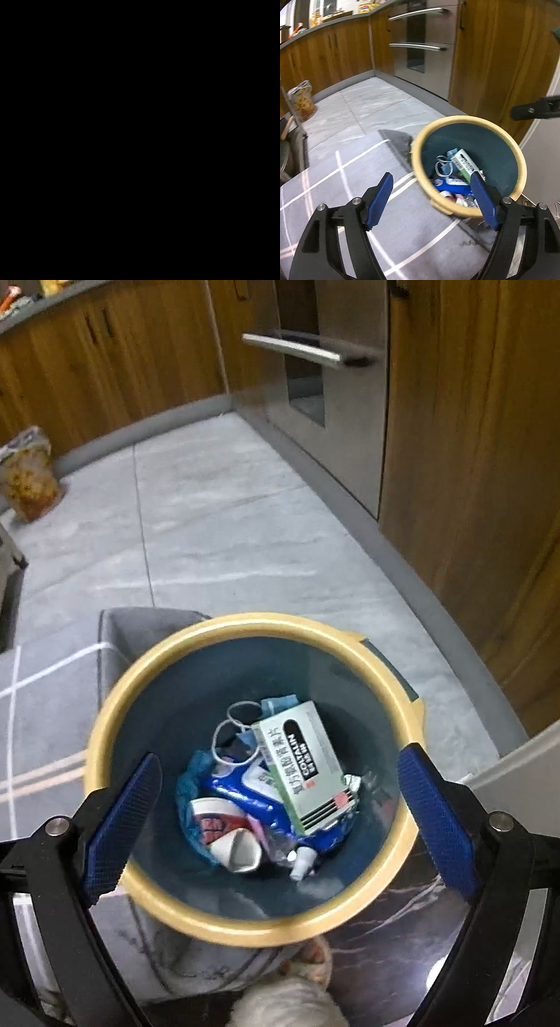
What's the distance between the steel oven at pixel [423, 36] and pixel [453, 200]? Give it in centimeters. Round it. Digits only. 77
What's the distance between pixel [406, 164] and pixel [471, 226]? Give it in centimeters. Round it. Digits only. 18
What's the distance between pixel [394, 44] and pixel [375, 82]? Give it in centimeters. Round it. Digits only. 58
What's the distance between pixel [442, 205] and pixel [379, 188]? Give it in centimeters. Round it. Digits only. 13
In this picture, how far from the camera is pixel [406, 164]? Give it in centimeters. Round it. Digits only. 28
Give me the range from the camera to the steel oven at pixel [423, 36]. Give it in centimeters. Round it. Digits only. 56
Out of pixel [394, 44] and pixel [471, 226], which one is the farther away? pixel [394, 44]
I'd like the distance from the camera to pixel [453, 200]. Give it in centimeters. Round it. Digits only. 32
